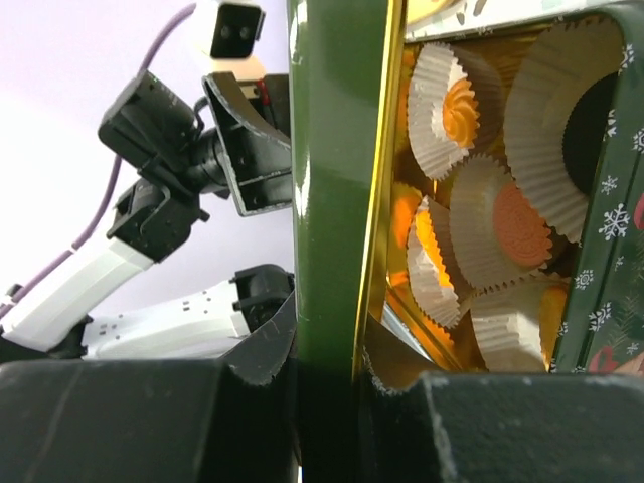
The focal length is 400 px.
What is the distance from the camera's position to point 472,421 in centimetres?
3.7

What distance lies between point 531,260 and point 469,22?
14.6 centimetres

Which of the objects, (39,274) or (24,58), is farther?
(24,58)

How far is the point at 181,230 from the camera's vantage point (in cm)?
39.5

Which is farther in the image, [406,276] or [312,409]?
[406,276]

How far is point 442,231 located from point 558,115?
9.4 cm

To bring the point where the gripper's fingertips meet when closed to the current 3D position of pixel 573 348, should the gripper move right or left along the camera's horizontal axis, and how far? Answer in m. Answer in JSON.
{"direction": "right", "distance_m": 0.083}

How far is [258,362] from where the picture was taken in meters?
0.078

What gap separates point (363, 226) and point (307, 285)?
0.016m

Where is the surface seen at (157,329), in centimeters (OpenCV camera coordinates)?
(-21.2, 10.1, 48.4)

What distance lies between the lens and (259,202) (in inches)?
11.54

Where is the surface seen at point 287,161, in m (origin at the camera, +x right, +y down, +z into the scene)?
(-0.029, -0.059, 0.270)

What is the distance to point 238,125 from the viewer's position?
0.913 ft

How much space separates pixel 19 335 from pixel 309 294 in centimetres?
49.4

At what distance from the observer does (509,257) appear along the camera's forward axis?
0.207 metres

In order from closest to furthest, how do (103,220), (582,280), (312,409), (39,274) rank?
(312,409), (582,280), (103,220), (39,274)

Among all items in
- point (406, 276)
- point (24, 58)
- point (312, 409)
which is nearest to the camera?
point (312, 409)

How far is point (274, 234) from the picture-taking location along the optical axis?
0.813 m

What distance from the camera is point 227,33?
295 mm

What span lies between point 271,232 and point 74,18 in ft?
1.539

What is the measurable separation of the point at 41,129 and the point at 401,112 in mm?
648

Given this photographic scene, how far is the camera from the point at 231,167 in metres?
0.282

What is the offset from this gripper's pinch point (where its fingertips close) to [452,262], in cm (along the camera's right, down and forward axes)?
(7.3, -0.9, 8.2)

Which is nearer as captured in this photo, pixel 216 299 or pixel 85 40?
pixel 216 299

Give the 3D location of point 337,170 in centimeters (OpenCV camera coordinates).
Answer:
(0.1, -1.2, 6.1)

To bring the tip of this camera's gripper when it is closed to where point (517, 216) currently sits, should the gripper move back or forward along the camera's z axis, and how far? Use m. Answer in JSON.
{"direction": "forward", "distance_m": 0.048}

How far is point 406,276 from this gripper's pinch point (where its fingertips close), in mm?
164
